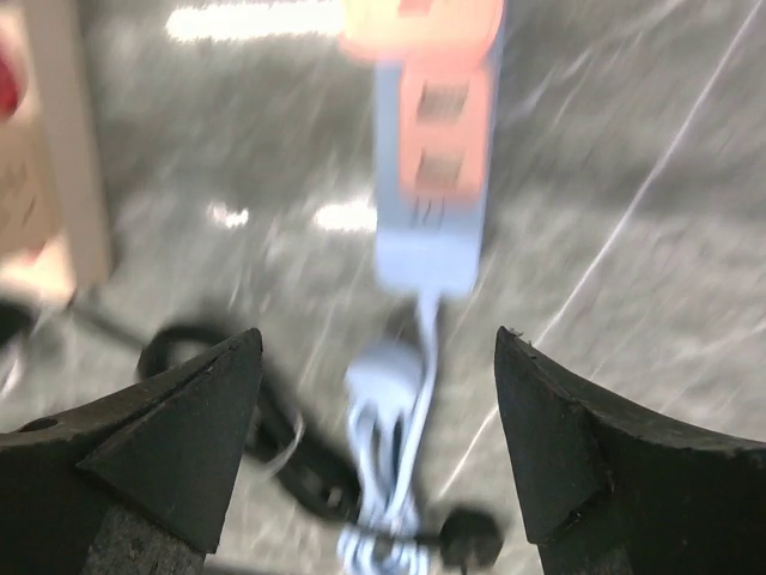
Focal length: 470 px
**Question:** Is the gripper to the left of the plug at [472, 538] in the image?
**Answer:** Yes.

